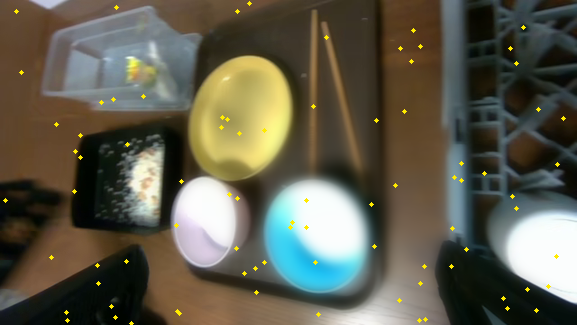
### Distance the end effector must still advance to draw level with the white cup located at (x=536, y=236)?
0.087 meters

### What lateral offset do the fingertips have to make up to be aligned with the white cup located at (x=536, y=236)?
right: 0.170 meters

